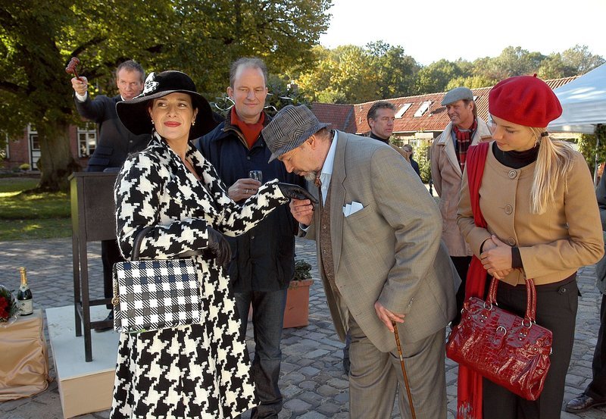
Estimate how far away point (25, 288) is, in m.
3.928
